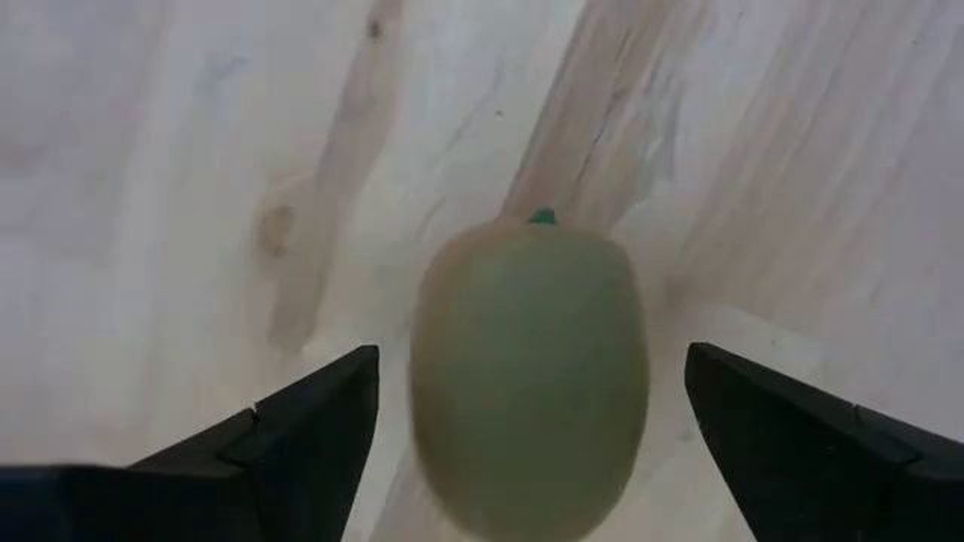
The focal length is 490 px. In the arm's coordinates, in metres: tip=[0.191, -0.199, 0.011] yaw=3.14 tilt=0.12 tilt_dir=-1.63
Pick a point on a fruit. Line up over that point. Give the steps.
Fruit: pixel (527, 378)
Going straight down, the gripper lands at: (530, 360)
Gap right in the image ≈ -0.002 m
Gap up in the image ≈ 0.002 m
Image right, in the arm's axes = (cos(yaw), sin(yaw)) = (cos(3.14), sin(3.14)) = (-1.000, 0.002)
Image up, in the arm's axes = (-sin(yaw), cos(yaw)) = (-0.002, -1.000)
Move = gap right × image right + gap up × image up = -0.002 × (-1.000, 0.002) + 0.002 × (-0.002, -1.000) = (0.002, -0.002) m
Goal = tip + move = (0.191, -0.199) + (0.002, -0.002) = (0.193, -0.201) m
Length of the move = √(0.002² + (-0.002)²) = 0.003 m
Lined up before moving (within 0.02 m)? 0.003 < 0.02, so yes
